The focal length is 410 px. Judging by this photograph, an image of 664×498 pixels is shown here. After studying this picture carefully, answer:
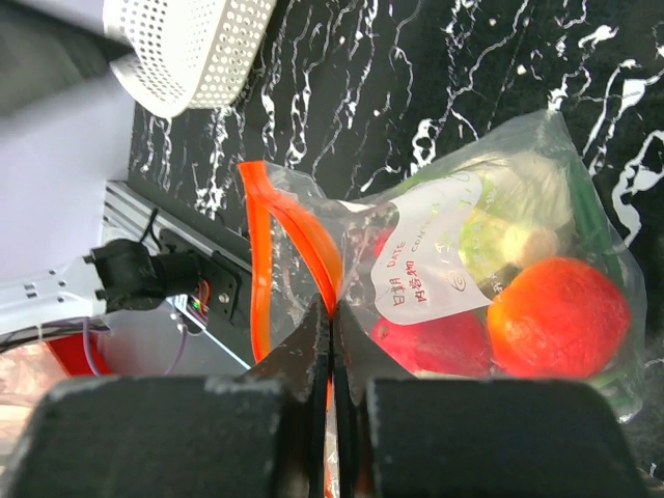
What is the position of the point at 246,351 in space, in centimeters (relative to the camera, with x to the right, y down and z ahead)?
(-12.3, 13.4, 55.9)

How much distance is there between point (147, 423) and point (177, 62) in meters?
0.656

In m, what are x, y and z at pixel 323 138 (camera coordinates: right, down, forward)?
(-0.014, -0.127, 0.450)

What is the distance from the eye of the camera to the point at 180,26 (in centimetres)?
57.6

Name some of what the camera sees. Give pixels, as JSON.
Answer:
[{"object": "pale green cabbage", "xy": [519, 209]}, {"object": "orange zip strip", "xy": [258, 259]}, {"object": "red round fruit", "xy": [558, 317]}]

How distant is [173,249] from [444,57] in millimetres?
473

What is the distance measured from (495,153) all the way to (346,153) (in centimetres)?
15.8

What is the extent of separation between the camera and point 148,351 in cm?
73.1

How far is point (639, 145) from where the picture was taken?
0.283 meters

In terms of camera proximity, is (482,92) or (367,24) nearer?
(482,92)

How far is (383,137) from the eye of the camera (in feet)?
1.330

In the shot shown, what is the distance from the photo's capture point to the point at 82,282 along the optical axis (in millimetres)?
464

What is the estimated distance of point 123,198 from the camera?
2.402 ft

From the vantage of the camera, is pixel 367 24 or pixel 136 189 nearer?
pixel 367 24

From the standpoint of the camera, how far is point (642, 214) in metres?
0.286

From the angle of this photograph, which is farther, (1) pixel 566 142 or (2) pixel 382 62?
(2) pixel 382 62

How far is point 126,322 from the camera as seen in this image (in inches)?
30.47

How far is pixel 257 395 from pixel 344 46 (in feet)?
1.475
